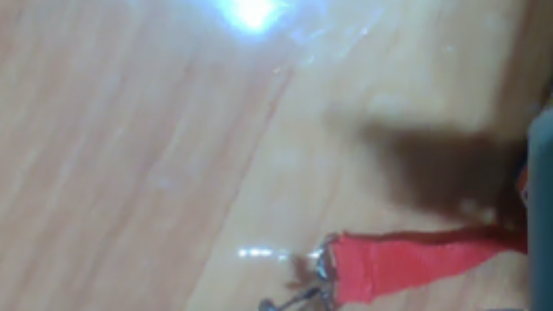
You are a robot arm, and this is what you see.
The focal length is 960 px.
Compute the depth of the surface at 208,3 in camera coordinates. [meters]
Approximately 0.348m.

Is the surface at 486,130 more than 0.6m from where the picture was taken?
No.

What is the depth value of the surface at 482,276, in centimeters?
Approximately 36.2cm.

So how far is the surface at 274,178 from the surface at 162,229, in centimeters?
Approximately 4.7cm.

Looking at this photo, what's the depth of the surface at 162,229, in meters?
Approximately 0.370m.

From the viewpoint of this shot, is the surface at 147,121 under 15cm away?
No.

